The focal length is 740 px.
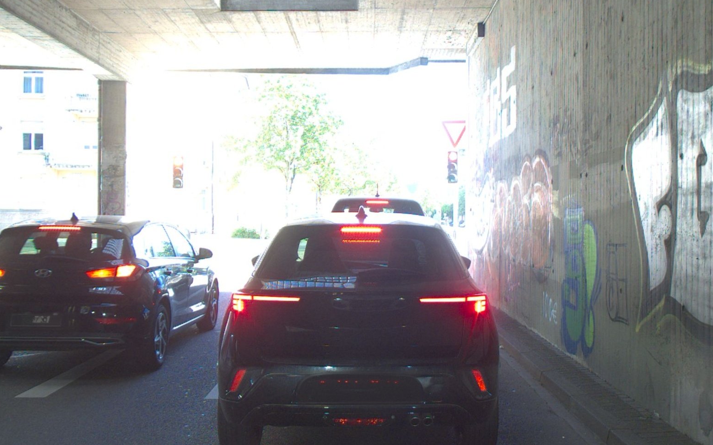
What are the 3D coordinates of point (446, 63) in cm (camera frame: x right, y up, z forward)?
(203, 344, 1672)

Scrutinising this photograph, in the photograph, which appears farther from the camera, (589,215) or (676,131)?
(589,215)

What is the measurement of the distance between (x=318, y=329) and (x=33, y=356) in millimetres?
3584

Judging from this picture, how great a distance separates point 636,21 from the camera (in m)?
6.07

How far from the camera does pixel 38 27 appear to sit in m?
11.3

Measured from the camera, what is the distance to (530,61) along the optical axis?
9.88m

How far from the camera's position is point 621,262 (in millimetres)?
6374

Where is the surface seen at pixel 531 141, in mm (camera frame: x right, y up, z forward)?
(2347, 1033, 9820)

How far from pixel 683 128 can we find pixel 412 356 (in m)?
2.55

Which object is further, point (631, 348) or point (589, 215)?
point (589, 215)

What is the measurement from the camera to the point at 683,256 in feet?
16.8

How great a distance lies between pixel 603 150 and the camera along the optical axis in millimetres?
6834

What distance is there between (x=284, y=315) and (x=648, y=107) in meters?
3.37

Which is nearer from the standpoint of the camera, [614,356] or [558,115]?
[614,356]

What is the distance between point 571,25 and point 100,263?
5.29 meters

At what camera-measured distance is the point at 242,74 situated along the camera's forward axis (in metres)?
17.6

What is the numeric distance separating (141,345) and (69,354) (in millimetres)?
599

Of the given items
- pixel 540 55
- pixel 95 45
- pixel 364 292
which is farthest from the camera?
pixel 95 45

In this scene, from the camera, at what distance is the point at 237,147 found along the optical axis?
2199 inches

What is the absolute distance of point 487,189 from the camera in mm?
13412

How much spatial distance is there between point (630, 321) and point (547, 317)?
2.86 metres

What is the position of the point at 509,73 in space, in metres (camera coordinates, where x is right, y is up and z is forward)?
(2.34, 2.17, 11.26)

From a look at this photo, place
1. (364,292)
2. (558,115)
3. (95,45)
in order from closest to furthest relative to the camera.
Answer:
(364,292)
(558,115)
(95,45)
